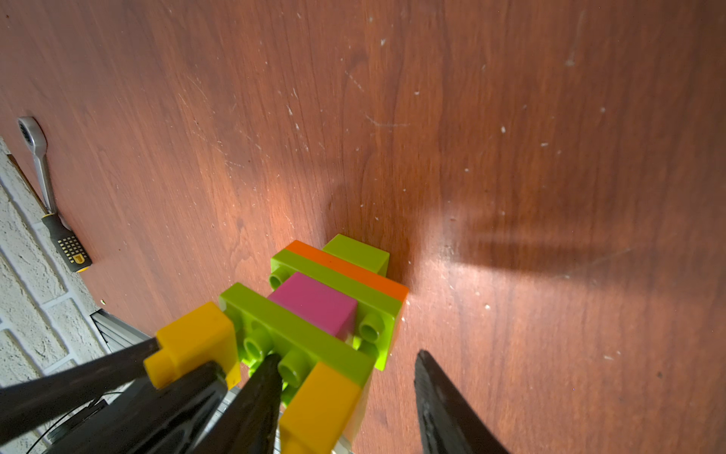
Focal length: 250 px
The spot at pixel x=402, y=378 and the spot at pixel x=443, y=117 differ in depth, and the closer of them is the spot at pixel x=443, y=117.
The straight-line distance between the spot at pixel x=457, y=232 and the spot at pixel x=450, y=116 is 45 millimetres.
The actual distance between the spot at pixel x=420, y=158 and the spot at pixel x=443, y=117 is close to 17 millimetres.
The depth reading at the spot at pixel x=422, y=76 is 96 millimetres.
